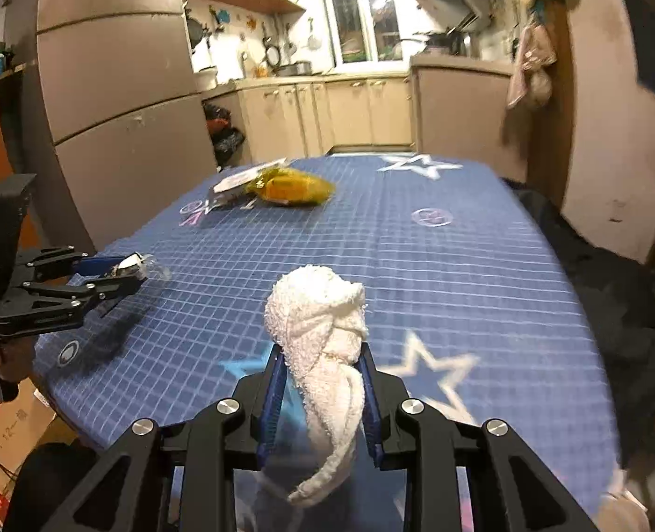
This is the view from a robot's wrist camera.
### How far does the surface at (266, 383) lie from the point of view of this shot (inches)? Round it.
Roughly 3 inches.

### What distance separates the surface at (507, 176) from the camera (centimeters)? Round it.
The depth is 108 centimeters.

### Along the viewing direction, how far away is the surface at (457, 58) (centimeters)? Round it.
Depth: 85 centimeters.

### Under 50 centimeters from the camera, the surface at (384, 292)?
Yes

